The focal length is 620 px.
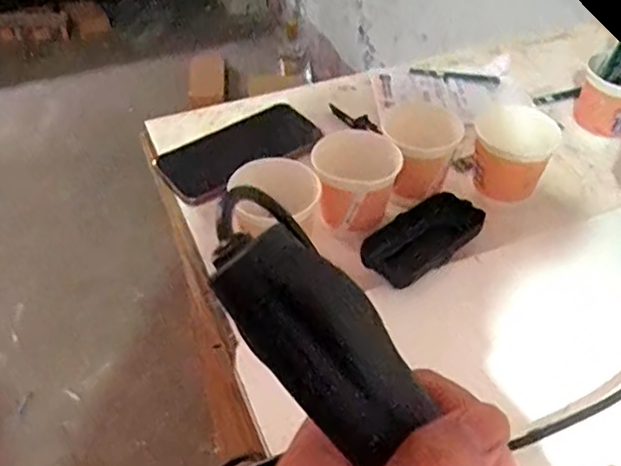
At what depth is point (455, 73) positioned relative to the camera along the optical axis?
714 mm

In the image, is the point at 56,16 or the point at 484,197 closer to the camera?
the point at 484,197

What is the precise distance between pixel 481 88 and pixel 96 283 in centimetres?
115.7

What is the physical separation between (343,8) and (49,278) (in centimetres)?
103.9

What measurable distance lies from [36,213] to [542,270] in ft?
4.430

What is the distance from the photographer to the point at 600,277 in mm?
497

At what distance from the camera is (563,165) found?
0.612m

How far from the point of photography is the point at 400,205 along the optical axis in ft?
1.765

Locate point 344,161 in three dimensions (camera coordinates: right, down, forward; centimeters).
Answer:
(2.8, -5.9, 51.2)

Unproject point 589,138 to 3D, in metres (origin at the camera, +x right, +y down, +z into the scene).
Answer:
(0.287, -0.097, 0.644)

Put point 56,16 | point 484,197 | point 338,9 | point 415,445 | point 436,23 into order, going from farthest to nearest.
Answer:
point 56,16
point 338,9
point 436,23
point 484,197
point 415,445

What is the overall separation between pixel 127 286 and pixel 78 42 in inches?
38.93

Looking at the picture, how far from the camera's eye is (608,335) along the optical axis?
460 millimetres

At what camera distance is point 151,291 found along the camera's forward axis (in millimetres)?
1262

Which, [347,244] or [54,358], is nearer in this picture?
[347,244]

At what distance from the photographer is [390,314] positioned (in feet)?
1.510

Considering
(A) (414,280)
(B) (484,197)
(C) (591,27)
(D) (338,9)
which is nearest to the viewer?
(A) (414,280)

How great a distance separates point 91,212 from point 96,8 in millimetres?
796

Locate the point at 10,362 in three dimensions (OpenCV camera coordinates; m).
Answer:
(-0.666, 0.286, 1.383)

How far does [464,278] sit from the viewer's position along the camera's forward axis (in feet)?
1.621

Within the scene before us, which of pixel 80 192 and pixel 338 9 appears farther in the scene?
pixel 338 9

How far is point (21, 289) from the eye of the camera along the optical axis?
1451 mm

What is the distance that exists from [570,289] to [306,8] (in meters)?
1.680
